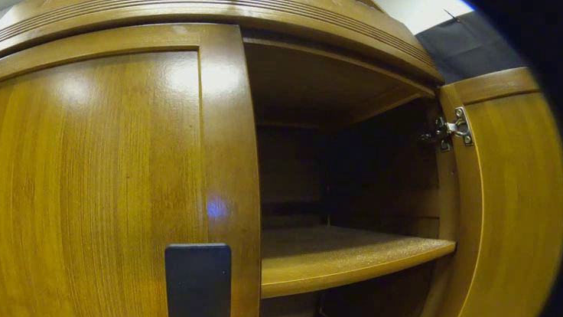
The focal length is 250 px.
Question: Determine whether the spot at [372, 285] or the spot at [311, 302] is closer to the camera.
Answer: spot at [372, 285]

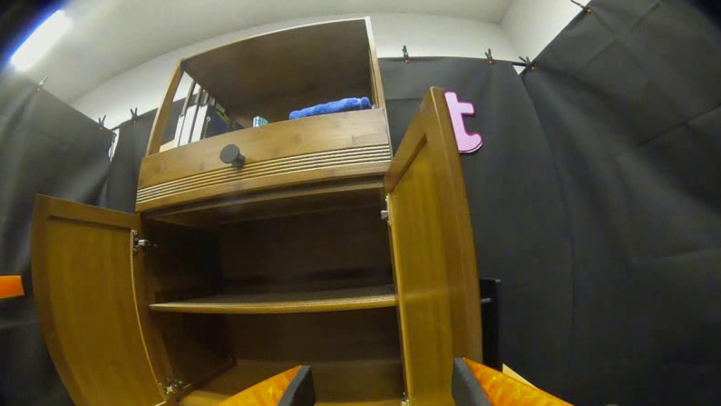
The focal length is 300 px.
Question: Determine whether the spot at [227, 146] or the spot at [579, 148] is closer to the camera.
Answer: spot at [227, 146]

